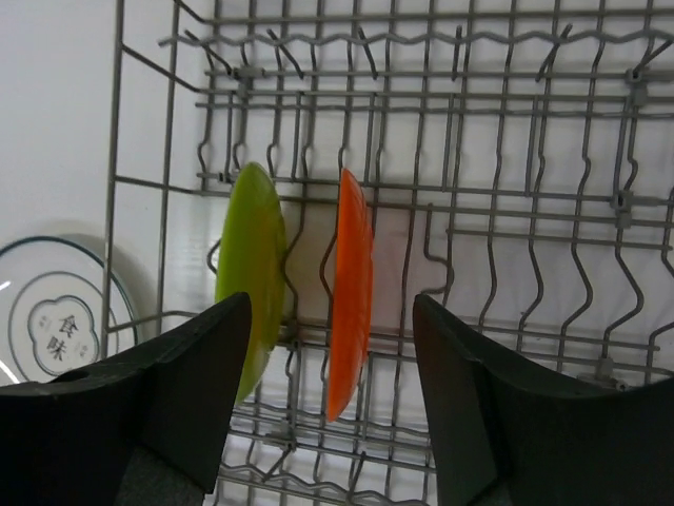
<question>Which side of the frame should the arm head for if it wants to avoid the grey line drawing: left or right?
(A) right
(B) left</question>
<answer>(A) right</answer>
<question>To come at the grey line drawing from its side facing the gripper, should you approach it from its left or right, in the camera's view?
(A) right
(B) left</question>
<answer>(A) right</answer>
